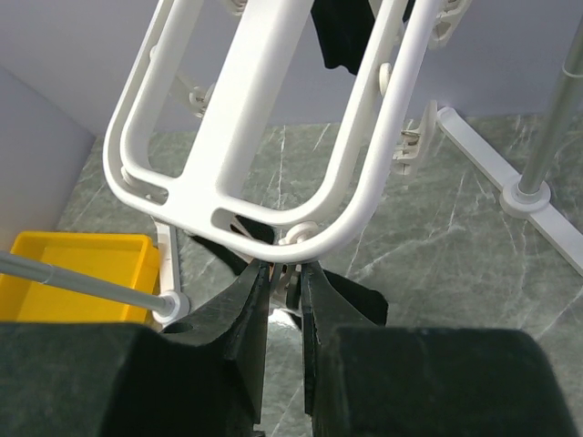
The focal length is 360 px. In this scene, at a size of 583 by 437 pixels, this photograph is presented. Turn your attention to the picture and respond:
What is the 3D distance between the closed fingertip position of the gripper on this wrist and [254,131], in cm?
5.4

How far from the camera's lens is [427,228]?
1.757 ft

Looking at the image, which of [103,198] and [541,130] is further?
[103,198]

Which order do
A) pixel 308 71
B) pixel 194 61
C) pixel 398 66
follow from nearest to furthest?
1. pixel 398 66
2. pixel 308 71
3. pixel 194 61

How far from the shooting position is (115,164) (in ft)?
0.541

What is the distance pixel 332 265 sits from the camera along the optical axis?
56.5cm

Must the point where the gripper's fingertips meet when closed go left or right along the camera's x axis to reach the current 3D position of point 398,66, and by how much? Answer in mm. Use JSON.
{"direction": "right", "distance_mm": 37}

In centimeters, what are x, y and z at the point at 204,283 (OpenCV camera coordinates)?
(-16.6, 11.8, 63.2)

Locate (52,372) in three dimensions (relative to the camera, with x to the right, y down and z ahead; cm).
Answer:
(-2.2, 1.4, 3.1)

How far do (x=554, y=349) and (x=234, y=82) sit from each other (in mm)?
488

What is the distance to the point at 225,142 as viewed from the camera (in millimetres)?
139

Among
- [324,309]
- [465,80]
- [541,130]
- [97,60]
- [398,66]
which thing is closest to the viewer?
[324,309]

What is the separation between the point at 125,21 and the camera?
569 millimetres

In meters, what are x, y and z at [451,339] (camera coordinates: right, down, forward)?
(0.014, 0.011, 0.033)

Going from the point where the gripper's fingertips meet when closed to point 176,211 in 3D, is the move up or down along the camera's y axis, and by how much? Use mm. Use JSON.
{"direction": "up", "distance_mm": 21}

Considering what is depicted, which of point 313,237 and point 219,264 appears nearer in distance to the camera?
point 313,237

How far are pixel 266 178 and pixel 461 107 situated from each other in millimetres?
355

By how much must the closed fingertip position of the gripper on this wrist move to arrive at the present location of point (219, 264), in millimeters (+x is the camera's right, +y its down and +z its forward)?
(-134, 66, 487)

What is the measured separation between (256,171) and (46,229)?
544 millimetres

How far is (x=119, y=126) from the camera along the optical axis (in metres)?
0.167

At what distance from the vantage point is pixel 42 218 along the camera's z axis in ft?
2.706

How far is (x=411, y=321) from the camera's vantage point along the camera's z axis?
49.4cm

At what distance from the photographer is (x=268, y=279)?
0.405 feet

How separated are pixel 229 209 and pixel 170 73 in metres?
0.089

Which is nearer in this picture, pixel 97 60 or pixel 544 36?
pixel 544 36

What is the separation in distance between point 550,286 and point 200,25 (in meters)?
0.619

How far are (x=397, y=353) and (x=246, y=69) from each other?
5.31 inches
